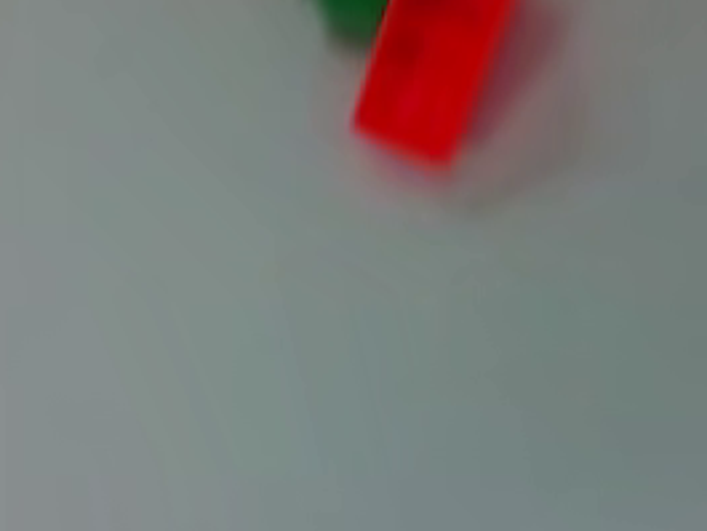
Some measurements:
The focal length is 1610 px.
The actual distance between point (150,353) and point (705,436) is close to 84 millimeters.
The estimated distance from point (220,73) to point (468,204) is 43 millimeters.
Judging by eye, point (302,41) is 248 millimeters from the camera.
The depth of point (468,204) is 244 millimeters.
The distance of point (524,390) from point (14,22) is about 96 millimeters.
